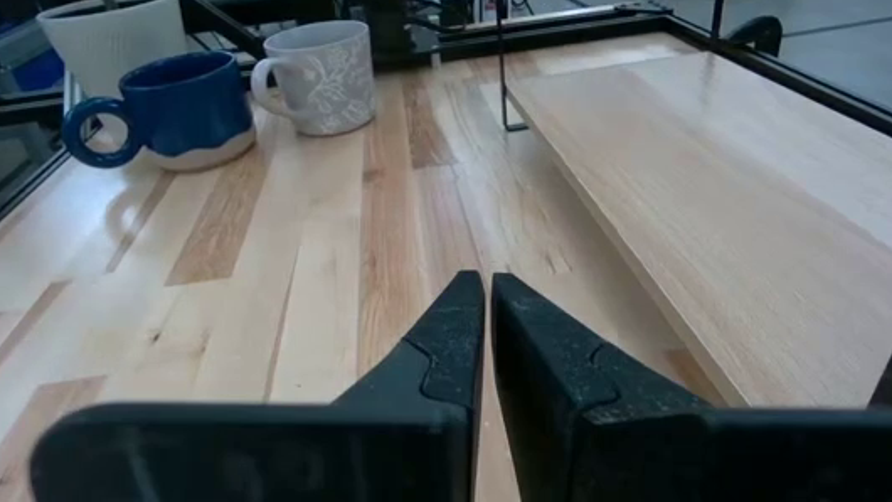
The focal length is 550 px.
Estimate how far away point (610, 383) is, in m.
0.062
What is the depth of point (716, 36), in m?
0.594
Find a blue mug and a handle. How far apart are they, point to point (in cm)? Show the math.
Blue mug: pixel (184, 113), depth ≈ 50.7 cm
Handle: pixel (95, 106), depth ≈ 50.6 cm
Gap across the image ≈ 8.4 cm
Depth gap = 50.7 - 50.6 = 0.1 cm
Distance = √(gap across the image² + depth gap²) = √(8.4² + 0.1²) = 8.4 cm
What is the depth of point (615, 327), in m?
0.294
